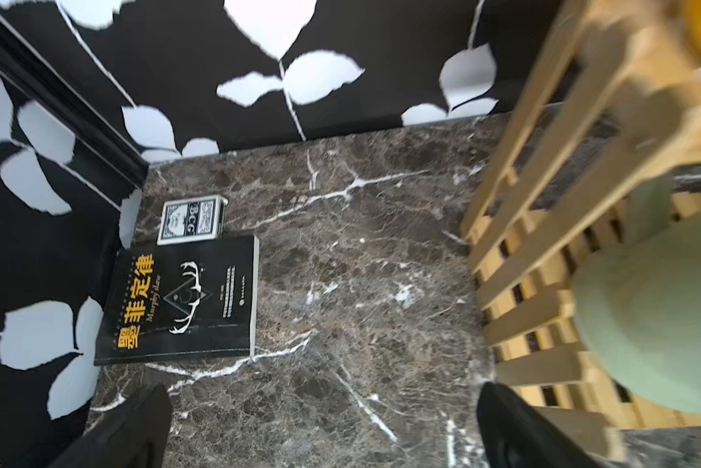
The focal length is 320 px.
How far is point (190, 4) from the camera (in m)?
0.346
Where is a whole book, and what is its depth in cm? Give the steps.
Position in the image: (181, 302)
Edges: (173, 244), (179, 359)
Size in the image = √((179 − 173)² + (359 − 244)²) = 115 px
True size ≈ 14.5 cm
Distance from the camera = focal length × true size / size in the image = 320 × 14.5 / 115 = 40.3 cm
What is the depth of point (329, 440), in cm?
34.1
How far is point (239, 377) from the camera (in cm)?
38.4
